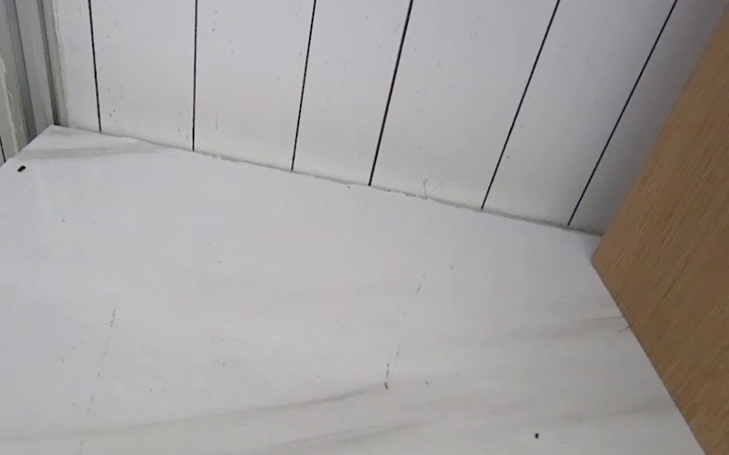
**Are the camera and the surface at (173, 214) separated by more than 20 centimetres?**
Yep

